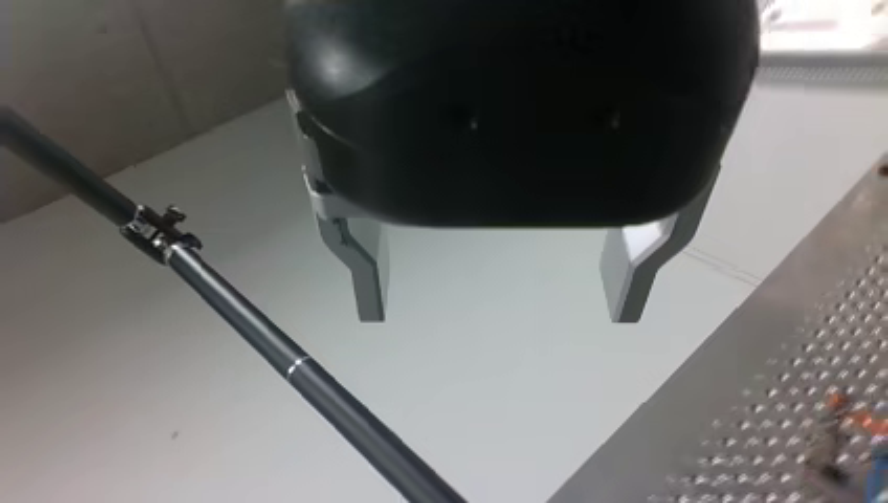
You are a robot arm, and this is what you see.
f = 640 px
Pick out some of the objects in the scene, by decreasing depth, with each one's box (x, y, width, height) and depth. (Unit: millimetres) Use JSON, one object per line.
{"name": "black metal tripod pole", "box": [0, 109, 465, 394], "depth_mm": 727}
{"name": "perforated metal panel", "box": [551, 170, 337, 333], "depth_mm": 470}

